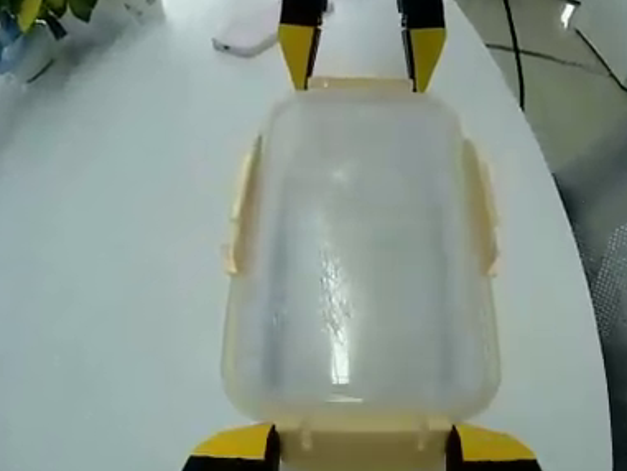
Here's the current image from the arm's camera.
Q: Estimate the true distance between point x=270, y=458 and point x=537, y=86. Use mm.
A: Approximately 2021 mm.
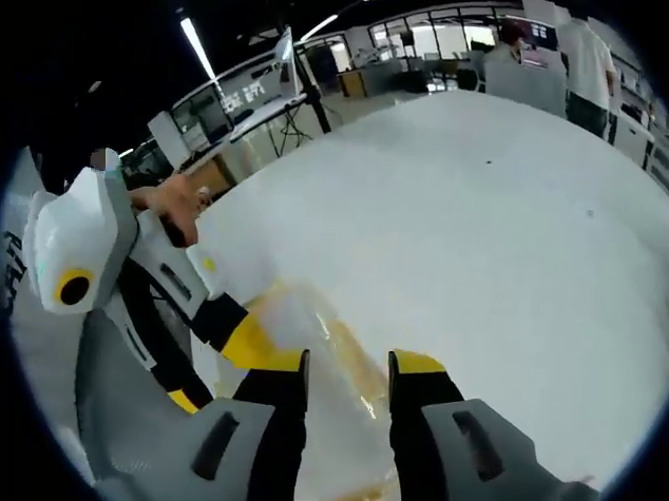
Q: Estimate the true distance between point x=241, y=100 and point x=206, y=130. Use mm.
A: Approximately 1023 mm.
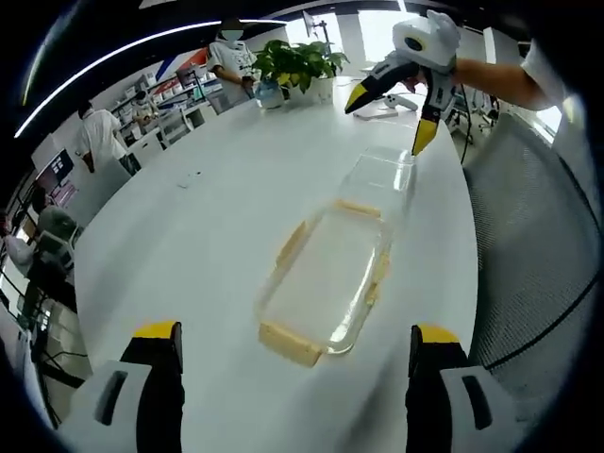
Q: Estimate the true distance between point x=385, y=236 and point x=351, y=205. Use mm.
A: Approximately 61 mm.
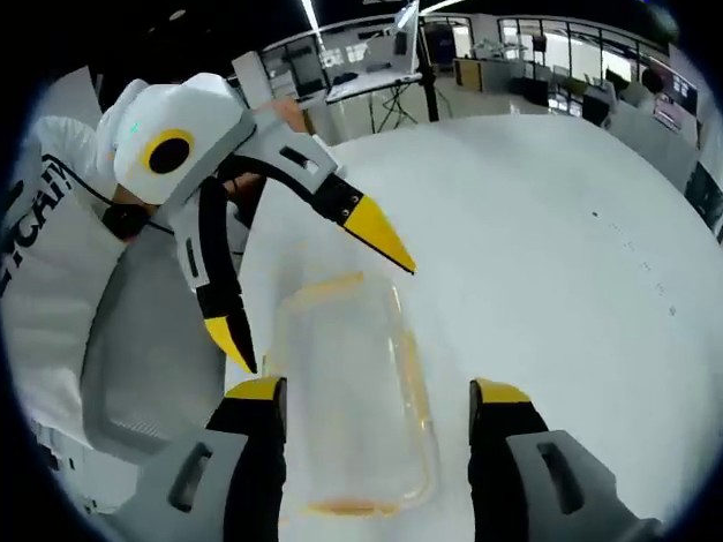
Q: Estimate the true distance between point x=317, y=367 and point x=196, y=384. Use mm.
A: Approximately 174 mm.
